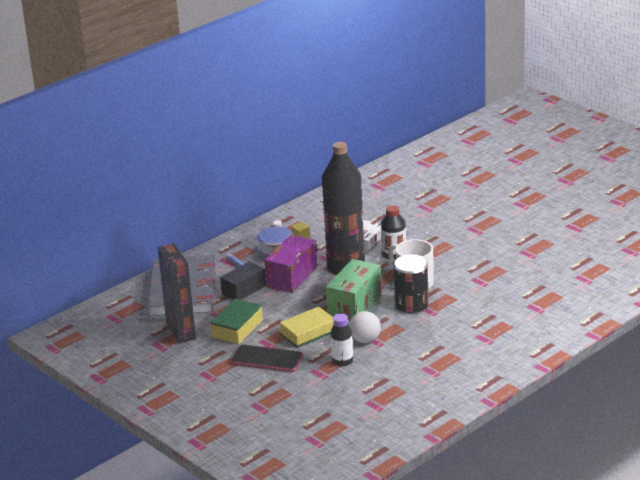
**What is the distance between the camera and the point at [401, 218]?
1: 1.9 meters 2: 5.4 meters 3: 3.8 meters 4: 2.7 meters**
3: 3.8 meters

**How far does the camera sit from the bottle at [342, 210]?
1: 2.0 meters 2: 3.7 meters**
2: 3.7 meters

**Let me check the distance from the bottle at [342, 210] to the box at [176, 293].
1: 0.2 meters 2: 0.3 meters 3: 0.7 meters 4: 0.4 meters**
4: 0.4 meters

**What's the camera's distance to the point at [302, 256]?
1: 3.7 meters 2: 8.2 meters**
1: 3.7 meters

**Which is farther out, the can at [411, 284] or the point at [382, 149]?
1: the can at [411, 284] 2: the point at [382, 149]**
2: the point at [382, 149]

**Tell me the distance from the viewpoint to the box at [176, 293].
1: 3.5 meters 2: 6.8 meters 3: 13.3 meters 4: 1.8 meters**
1: 3.5 meters

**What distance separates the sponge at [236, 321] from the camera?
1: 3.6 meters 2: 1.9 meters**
1: 3.6 meters

